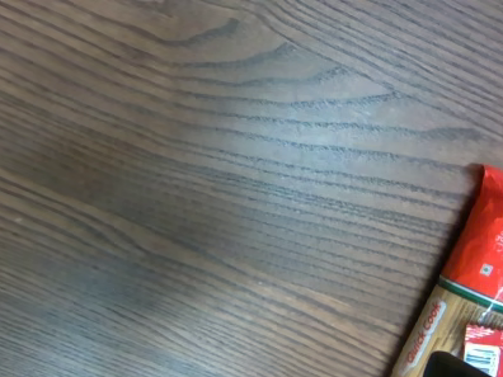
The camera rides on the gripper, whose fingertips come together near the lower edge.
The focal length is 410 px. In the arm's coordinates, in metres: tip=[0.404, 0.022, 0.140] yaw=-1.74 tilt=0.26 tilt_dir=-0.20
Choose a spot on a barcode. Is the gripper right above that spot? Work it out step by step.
Barcode: at (482, 356)
Going straight down, the gripper lands at: (194, 238)
Gap right in the image ≈ 0.150 m
Gap up in the image ≈ -0.053 m
Image right, in the arm's axes = (cos(yaw), sin(yaw)) = (cos(-1.74), sin(-1.74)) = (-0.168, -0.986)
Image up, in the arm's axes = (-sin(yaw), cos(yaw)) = (0.986, -0.168)
Move = gap right · image right + gap up · image up = 0.150 · (-0.168, -0.986) + (-0.053) · (0.986, -0.168) = (-0.077, -0.139) m
Goal = tip + move = (0.404, 0.022) + (-0.077, -0.139) = (0.327, -0.117) m
Distance to move = √((-0.077)² + (-0.139)²) = 0.159 m
Lined up (within 0.02 m)? 0.159 ≥ 0.02, so no
